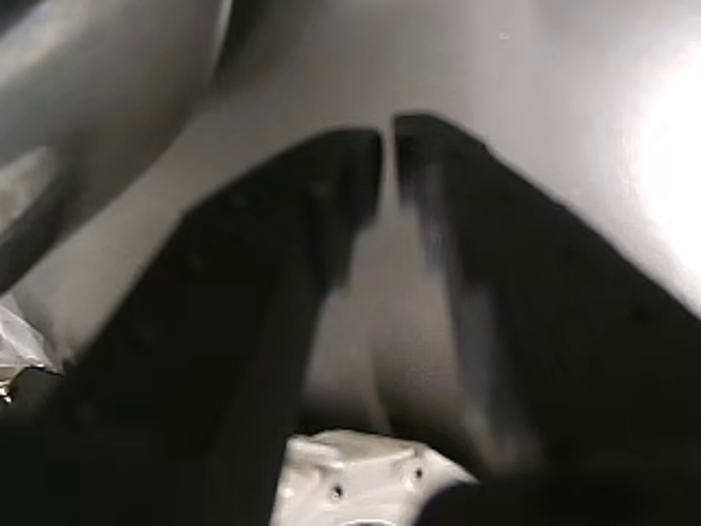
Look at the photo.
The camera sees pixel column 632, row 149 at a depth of 14.4 centimetres.
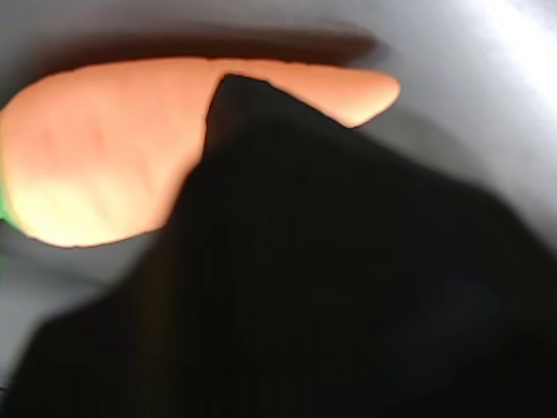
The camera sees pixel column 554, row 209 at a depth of 23.1 centimetres.
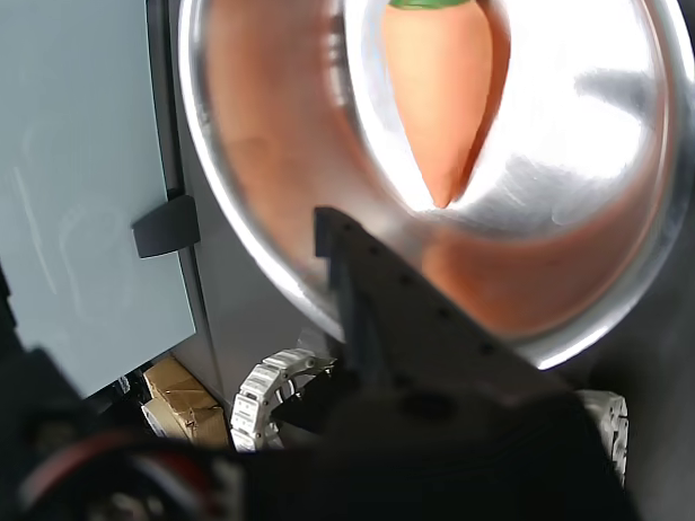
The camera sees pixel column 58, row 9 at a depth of 29.5 centimetres.
